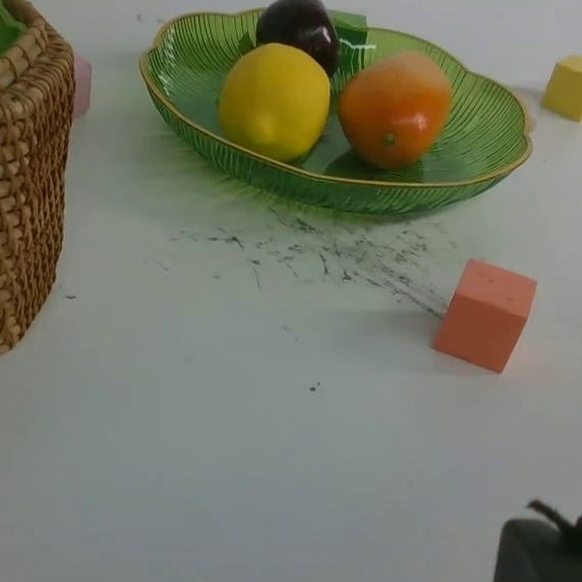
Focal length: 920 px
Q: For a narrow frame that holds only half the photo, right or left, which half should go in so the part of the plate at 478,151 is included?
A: right
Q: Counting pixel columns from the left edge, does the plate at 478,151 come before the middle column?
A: no
